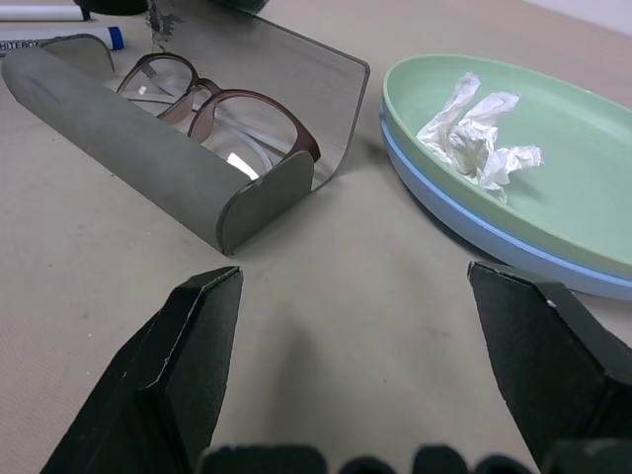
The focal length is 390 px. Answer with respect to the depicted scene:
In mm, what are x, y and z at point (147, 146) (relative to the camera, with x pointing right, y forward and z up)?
(-63, 149, 35)

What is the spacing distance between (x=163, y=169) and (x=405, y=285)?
4.09 inches

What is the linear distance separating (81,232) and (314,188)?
0.100 meters

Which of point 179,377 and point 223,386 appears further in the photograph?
point 223,386

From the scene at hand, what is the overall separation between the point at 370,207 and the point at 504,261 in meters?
0.062

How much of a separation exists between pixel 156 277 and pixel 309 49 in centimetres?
12.0

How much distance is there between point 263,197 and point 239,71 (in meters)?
0.093

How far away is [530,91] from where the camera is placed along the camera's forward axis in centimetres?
26.5

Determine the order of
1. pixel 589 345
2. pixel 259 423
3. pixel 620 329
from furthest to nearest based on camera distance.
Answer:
pixel 620 329 → pixel 259 423 → pixel 589 345

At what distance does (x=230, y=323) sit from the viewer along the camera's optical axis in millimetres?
96

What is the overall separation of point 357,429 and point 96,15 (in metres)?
0.333

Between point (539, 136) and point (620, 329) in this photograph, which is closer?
point (620, 329)

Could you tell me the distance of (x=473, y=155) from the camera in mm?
171

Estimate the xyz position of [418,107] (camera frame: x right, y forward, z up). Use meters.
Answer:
(0.065, 0.235, 0.080)

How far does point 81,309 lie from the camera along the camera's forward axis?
0.125 metres

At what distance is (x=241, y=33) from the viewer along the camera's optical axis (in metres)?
0.192

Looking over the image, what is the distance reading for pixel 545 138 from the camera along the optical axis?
25.3cm

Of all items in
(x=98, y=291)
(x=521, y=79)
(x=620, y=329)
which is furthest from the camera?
(x=521, y=79)

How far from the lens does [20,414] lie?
10.2cm

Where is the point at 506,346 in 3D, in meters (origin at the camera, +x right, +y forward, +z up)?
(0.043, 0.085, -0.024)

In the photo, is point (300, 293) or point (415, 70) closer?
point (300, 293)

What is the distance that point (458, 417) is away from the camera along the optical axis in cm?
12.1

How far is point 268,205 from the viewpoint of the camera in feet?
0.515
